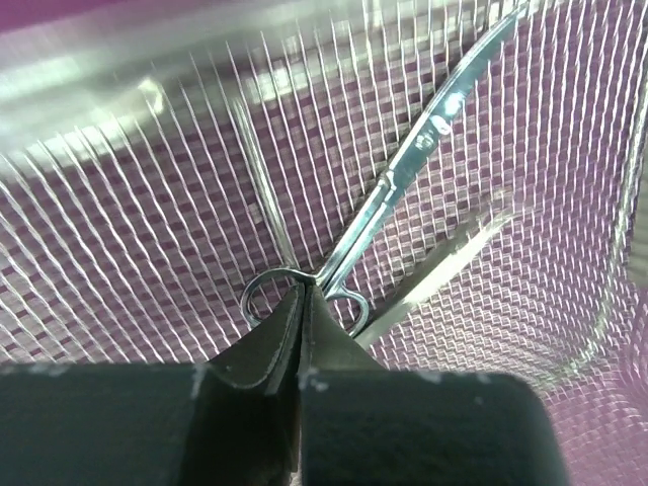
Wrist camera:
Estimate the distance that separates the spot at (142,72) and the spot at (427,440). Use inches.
It comes to 4.4 in.
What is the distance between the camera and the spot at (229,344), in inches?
Around 6.3 in.
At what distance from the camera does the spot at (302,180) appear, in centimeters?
About 13.4 cm.
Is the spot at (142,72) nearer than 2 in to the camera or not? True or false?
False.
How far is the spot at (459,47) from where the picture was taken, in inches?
Its depth is about 5.0 in.
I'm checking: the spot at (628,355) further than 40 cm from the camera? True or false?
False.
